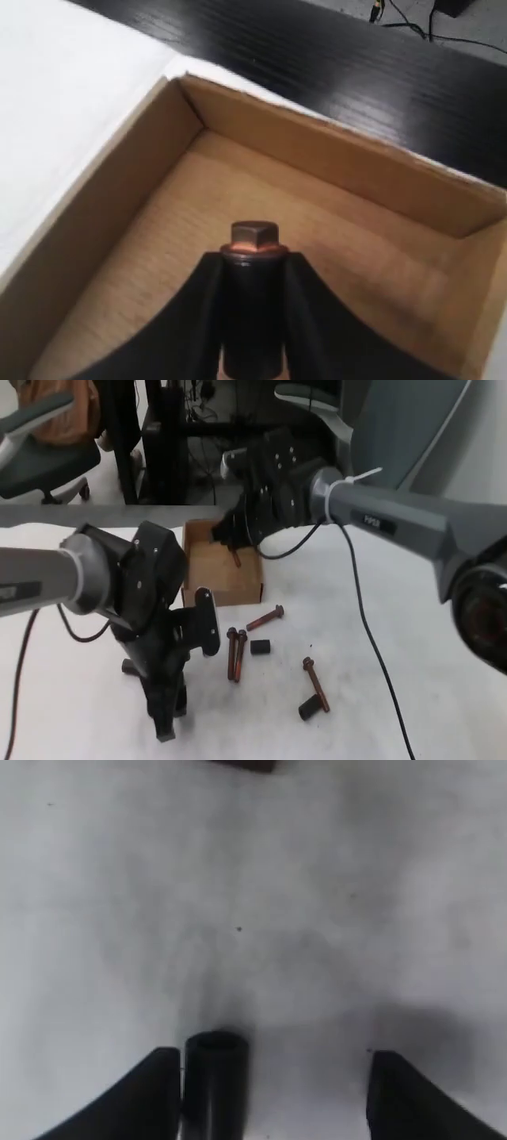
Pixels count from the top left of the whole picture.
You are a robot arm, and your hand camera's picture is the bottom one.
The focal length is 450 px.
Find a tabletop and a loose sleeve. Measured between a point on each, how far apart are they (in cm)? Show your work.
Tabletop: pixel (343, 898), depth ≈ 12.1 cm
Loose sleeve: pixel (213, 1099), depth ≈ 12.2 cm
Gap across the image ≈ 6.4 cm
Depth gap = 12.2 − 12.1 = 0.1 cm
Distance = √(gap across the image² + depth gap²) = √(6.4² + 0.1²) = 6.4 cm
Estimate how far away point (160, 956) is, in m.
0.132
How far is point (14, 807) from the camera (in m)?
0.131
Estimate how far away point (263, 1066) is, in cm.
13.2
